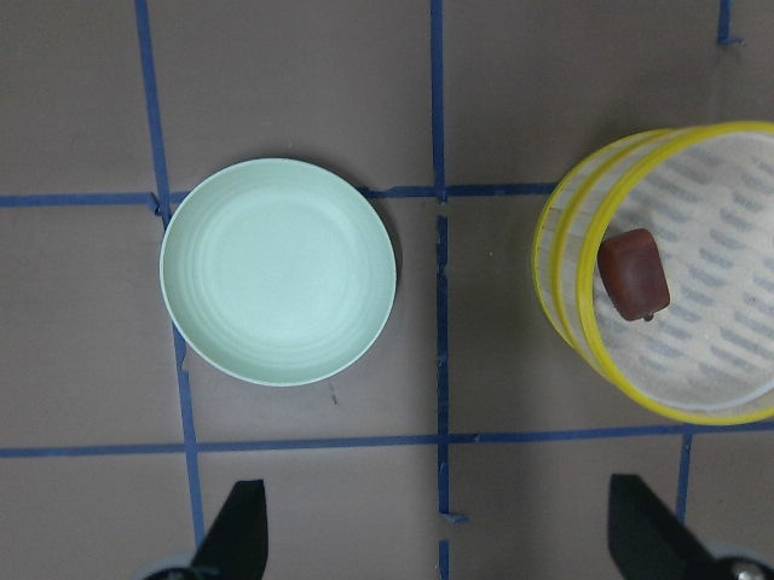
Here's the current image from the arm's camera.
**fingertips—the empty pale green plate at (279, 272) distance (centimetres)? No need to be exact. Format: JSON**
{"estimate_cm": 36}

